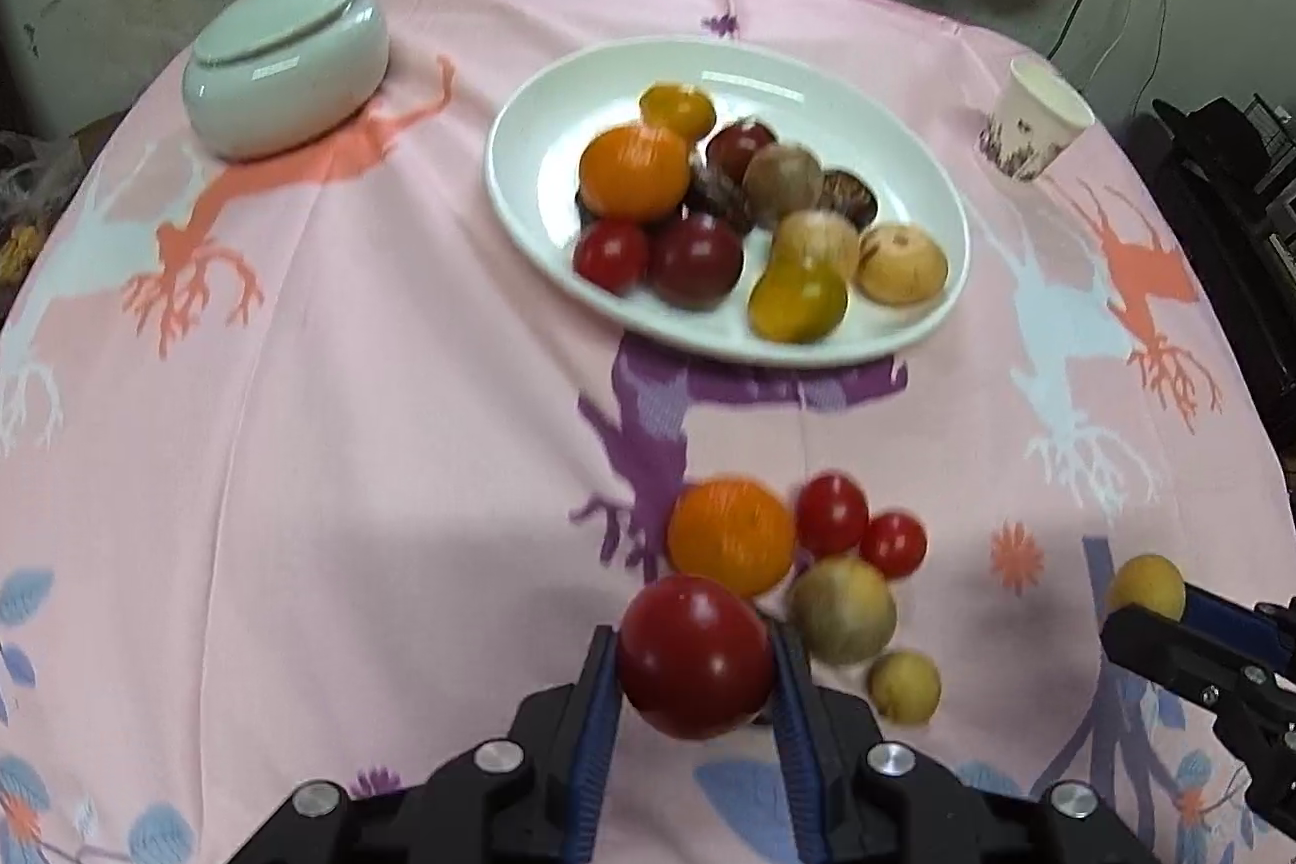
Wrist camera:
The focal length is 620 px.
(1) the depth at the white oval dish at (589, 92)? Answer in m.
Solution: 0.299 m
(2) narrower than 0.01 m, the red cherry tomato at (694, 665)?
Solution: No
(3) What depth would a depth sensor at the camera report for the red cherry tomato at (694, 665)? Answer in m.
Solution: 0.105 m
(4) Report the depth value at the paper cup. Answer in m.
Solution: 0.307 m
